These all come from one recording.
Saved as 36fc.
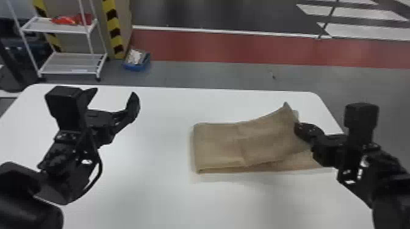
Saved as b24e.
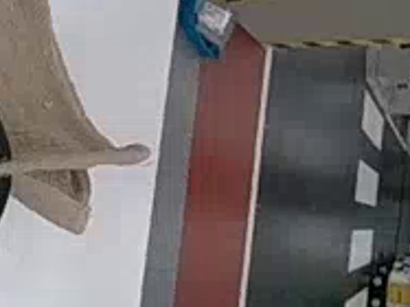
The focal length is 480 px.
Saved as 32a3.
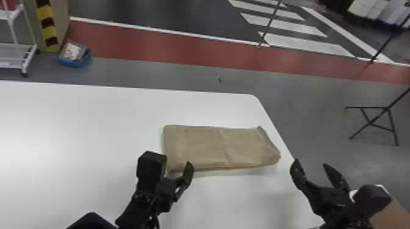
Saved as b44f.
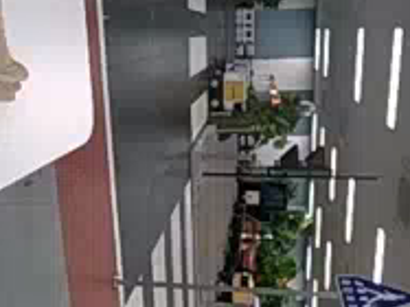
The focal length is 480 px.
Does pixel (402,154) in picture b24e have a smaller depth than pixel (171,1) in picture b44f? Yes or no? no
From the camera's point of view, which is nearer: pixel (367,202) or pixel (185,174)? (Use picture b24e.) pixel (185,174)
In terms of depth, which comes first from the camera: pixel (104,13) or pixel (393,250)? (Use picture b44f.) pixel (104,13)
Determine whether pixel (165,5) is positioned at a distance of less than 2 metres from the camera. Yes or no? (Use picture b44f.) no
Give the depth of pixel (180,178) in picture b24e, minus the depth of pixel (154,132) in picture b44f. -2.29 metres
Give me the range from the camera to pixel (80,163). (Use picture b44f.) 2.77 metres
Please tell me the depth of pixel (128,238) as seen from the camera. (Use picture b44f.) 3.74 metres
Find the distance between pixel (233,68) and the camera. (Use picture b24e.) 2.79 metres
